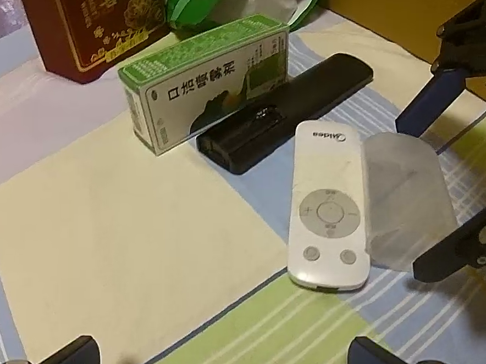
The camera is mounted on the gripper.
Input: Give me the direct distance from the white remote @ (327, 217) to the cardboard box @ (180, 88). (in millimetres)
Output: Best guess: 110 mm.
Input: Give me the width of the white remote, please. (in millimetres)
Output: The white remote: about 37 mm.
